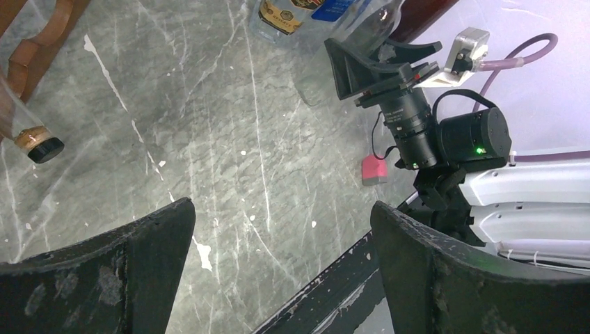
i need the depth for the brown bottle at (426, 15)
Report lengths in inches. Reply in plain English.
Relative to the camera, the brown bottle at (426, 15) sits at a depth of 16.2 inches.
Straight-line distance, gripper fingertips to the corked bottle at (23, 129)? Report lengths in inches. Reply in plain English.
The Euclidean distance from the gripper fingertips to the corked bottle at (23, 129) is 11.2 inches.
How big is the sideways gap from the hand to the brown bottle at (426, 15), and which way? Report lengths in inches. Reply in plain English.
The arm's lateral step to align the jaws with the brown bottle at (426, 15) is 7.3 inches to the right.
